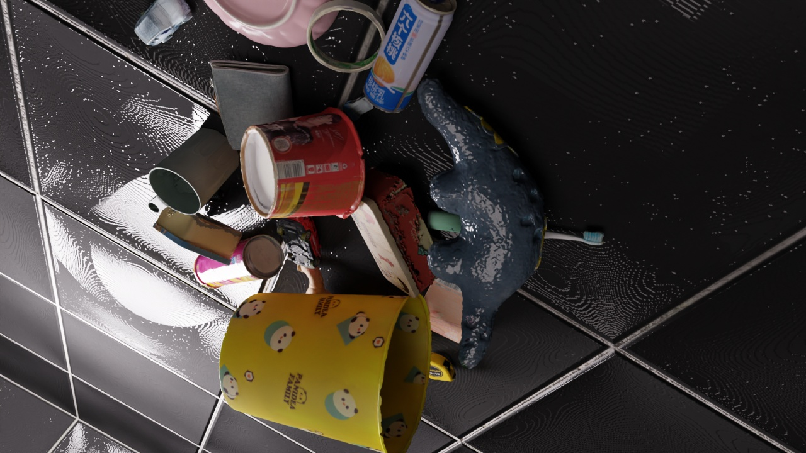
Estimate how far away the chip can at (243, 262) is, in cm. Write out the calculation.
Edge pixels: (197, 280), (283, 249)
Actual span across the line of sight ≈ 15.1 cm
Apparent span = √((283 - 197)² + (280 - 249)²) = 91 px
Focal length ≈ 580 px
Depth = focal length × actual span / apparent span = 580 × 15.1 / 91 = 96.2 cm
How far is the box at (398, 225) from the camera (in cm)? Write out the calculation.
Edge pixels: (366, 174), (427, 290)
Actual span across the line of sight ≈ 17.4 cm
Apparent span = √((427 - 366)² + (290 - 174)²) = 131 px
Depth = focal length × actual span / apparent span = 580 × 17.4 / 131 = 77.0 cm
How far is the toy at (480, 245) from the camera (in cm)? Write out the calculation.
Edge pixels: (449, 94), (464, 368)
Actual span across the line of sight ≈ 32.0 cm
Apparent span = √((464 - 449)² + (368 - 94)²) = 274 px
Depth = focal length × actual span / apparent span = 580 × 32.0 / 274 = 67.7 cm
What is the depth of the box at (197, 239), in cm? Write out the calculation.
Edge pixels: (158, 216), (236, 249)
Actual span across the line of sight ≈ 13.1 cm
Apparent span = √((236 - 158)² + (249 - 216)²) = 85 px
Depth = focal length × actual span / apparent span = 580 × 13.1 / 85 = 89.4 cm
